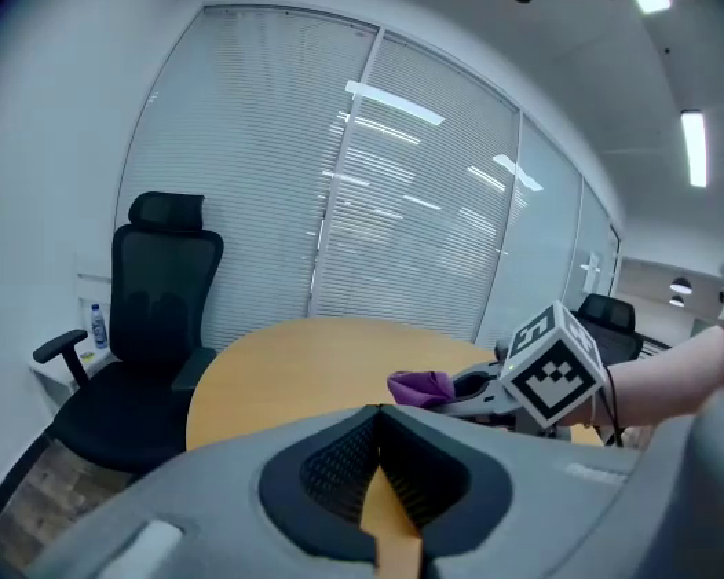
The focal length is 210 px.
the cloth at x=421, y=385 observed depth - 219 mm
the spot at pixel x=241, y=224 observed depth - 895 mm
the spot at pixel x=500, y=182 observed depth - 1130 mm
the spot at pixel x=567, y=282 observed depth - 1517 mm
the spot at pixel x=479, y=308 observed depth - 1275 mm
the spot at pixel x=273, y=270 observed depth - 969 mm
